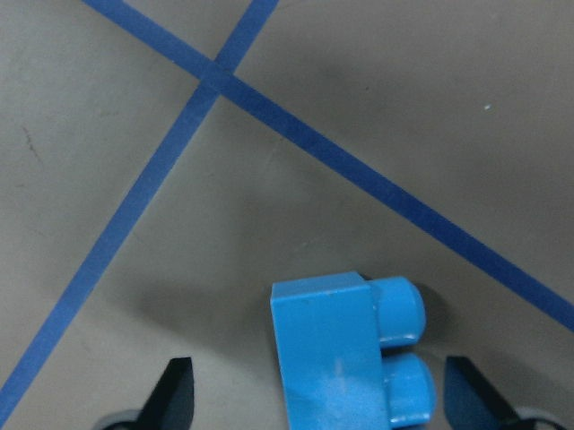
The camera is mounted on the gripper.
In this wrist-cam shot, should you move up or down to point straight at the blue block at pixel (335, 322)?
up
